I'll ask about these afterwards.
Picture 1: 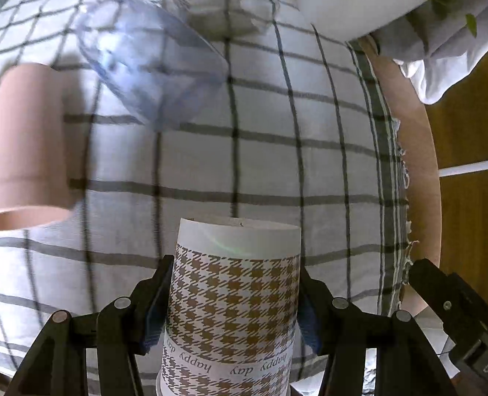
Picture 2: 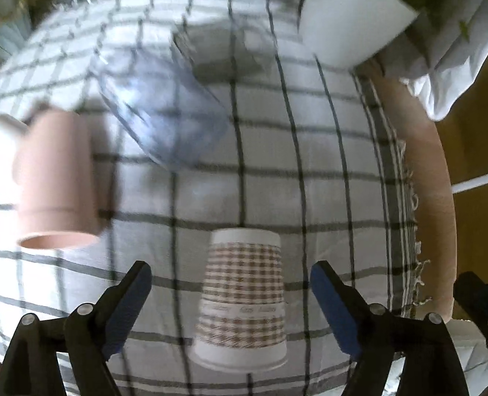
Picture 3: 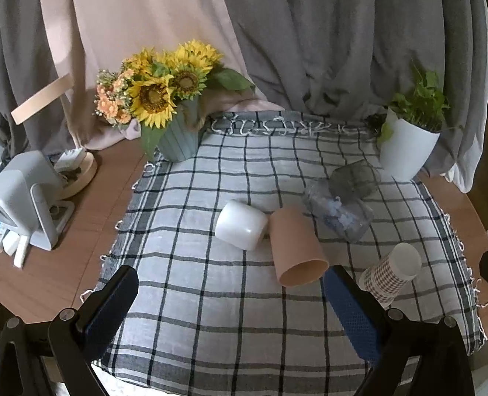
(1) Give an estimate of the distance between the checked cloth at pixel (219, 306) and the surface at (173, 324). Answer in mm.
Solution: about 71 mm
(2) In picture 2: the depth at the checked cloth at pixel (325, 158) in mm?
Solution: about 230 mm
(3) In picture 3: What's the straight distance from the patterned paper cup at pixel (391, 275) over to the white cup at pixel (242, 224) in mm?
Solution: about 222 mm
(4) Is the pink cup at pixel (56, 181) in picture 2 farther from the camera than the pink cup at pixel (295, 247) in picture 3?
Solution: no
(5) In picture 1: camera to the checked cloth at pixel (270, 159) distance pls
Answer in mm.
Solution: about 187 mm
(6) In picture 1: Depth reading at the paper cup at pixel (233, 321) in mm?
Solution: about 67 mm
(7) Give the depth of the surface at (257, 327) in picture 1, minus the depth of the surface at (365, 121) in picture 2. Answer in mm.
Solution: -188 mm
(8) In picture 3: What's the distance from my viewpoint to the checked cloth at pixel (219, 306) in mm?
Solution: about 296 mm
